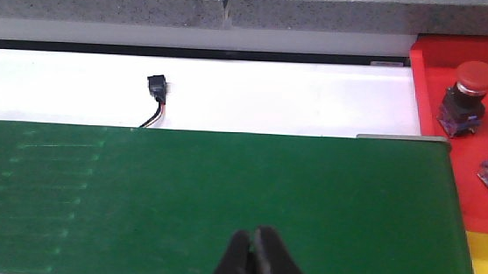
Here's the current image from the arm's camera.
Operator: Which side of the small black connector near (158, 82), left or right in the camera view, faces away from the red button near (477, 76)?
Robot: left
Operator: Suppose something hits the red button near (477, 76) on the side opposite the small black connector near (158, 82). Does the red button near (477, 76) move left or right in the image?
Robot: left
